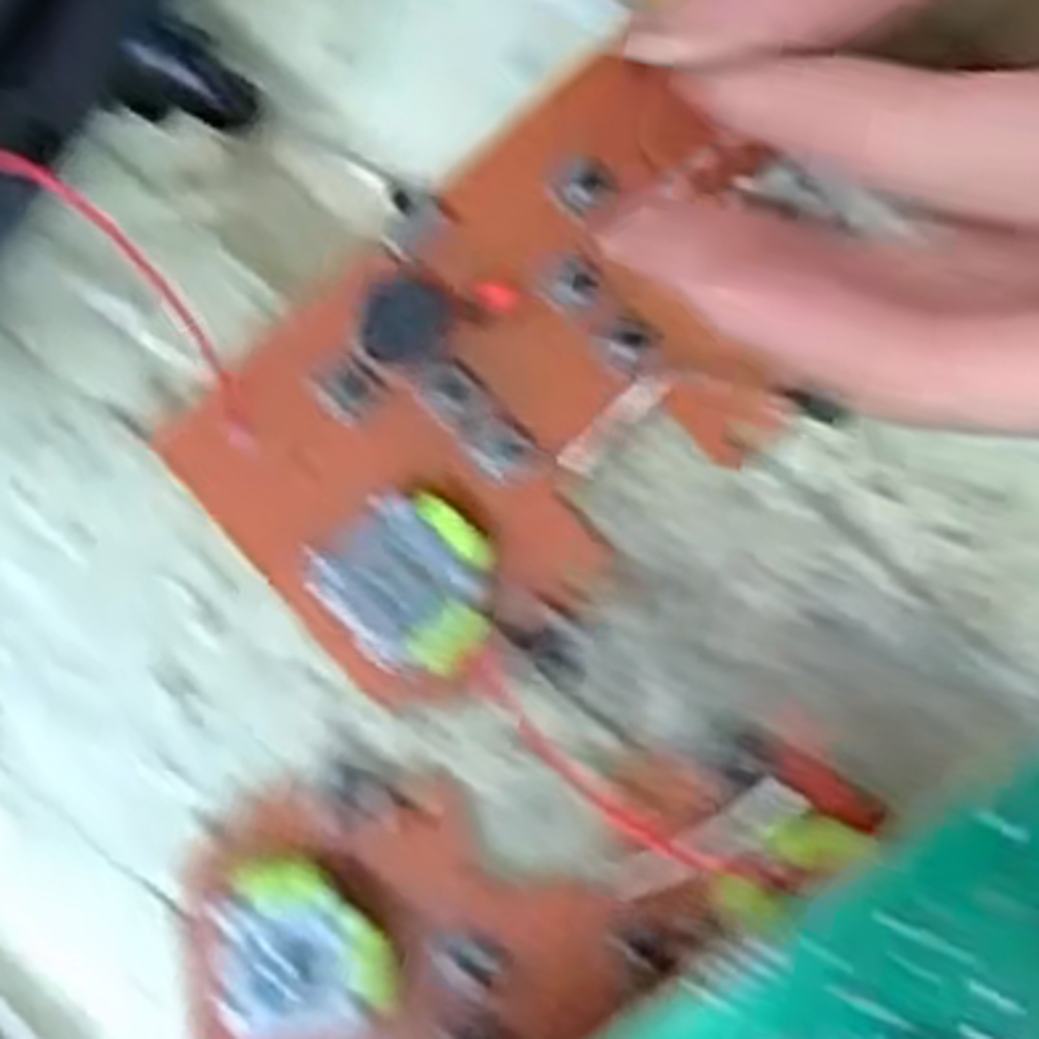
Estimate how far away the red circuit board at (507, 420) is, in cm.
25.4
